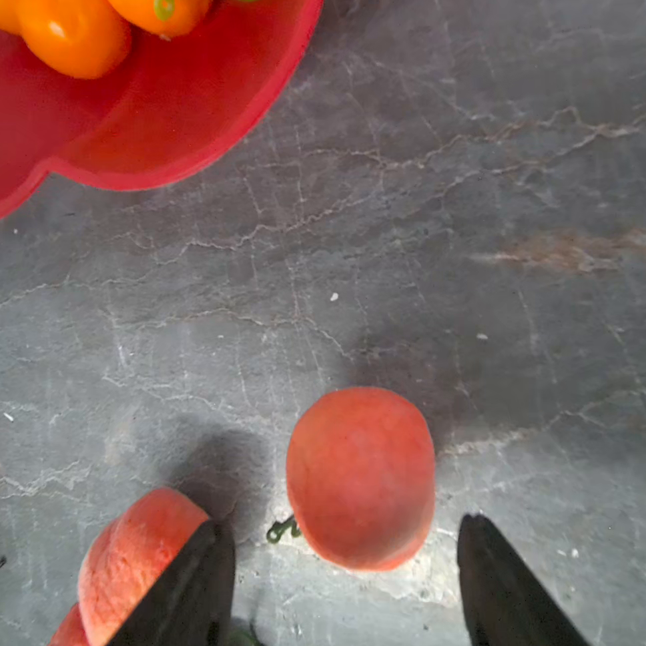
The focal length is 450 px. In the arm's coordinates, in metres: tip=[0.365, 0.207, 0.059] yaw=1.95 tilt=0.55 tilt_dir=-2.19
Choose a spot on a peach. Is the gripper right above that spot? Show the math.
Peach: at (361, 478)
Spot straight below the gripper: (352, 516)
Offset right in the picture ≈ 0.001 m
Offset up in the picture ≈ 0.008 m
Picture right, in the arm's axes = (cos(yaw), sin(yaw)) = (cos(1.95), sin(1.95)) = (-0.370, 0.929)
Picture up, in the arm's axes = (-sin(yaw), cos(yaw)) = (-0.929, -0.370)
Move = offset right × picture right + offset up × picture up = 0.001 × (-0.370, 0.929) + 0.008 × (-0.929, -0.370) = (-0.008, -0.002) m
New position = tip + move = (0.365, 0.207) + (-0.008, -0.002) = (0.357, 0.205) m
Distance to move = √((-0.008)² + (-0.002)²) = 0.008 m
Lined up (within 0.02 m)? 0.008 < 0.02, so yes
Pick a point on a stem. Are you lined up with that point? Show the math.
Stem: at (281, 528)
Spot straight below the gripper: (352, 516)
Offset right in the picture ≈ -0.038 m
Offset up in the picture ≈ -0.027 m
Picture right, in the arm's axes = (cos(yaw), sin(yaw)) = (cos(1.95), sin(1.95)) = (-0.370, 0.929)
Picture up, in the arm's axes = (-sin(yaw), cos(yaw)) = (-0.929, -0.370)
Move = offset right × picture right + offset up × picture up = -0.038 × (-0.370, 0.929) + (-0.027) × (-0.929, -0.370) = (0.039, -0.025) m
New position = tip + move = (0.365, 0.207) + (0.039, -0.025) = (0.404, 0.182) m
Distance to move = √(0.039² + (-0.025)²) = 0.046 m
Lined up (within 0.02 m)? 0.046 ≥ 0.02, so no
